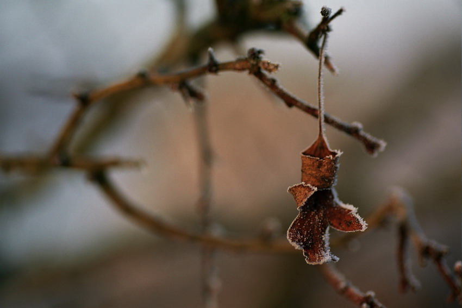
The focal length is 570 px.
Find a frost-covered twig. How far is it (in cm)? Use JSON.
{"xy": [418, 239], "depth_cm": 20.9}
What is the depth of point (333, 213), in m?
0.15
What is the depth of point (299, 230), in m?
0.15
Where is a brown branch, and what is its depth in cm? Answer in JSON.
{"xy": [196, 73], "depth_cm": 17.6}
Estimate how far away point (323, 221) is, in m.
0.15
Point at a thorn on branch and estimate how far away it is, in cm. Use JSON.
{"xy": [189, 92], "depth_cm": 18.4}
